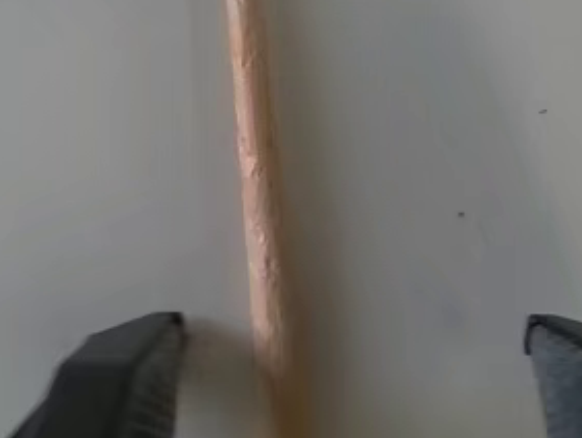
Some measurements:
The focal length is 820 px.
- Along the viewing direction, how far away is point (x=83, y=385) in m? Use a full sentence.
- Measured from the camera, point (x=83, y=385) is 0.079 meters away.
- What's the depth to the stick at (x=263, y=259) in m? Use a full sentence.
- Relative to the camera, the stick at (x=263, y=259) sits at a depth of 0.107 meters.
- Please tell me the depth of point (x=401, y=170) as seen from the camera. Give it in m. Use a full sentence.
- The z-distance from the camera to point (x=401, y=170) is 0.114 meters.
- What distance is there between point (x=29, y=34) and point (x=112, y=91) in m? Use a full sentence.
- The segment joining point (x=29, y=34) and point (x=112, y=91) has a length of 0.013 meters.
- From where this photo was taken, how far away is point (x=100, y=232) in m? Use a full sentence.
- Measured from the camera, point (x=100, y=232) is 0.105 meters away.
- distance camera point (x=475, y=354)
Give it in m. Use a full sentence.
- The depth at point (x=475, y=354) is 0.110 meters.
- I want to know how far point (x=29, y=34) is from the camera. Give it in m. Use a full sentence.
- Looking through the camera, point (x=29, y=34) is about 0.109 meters away.
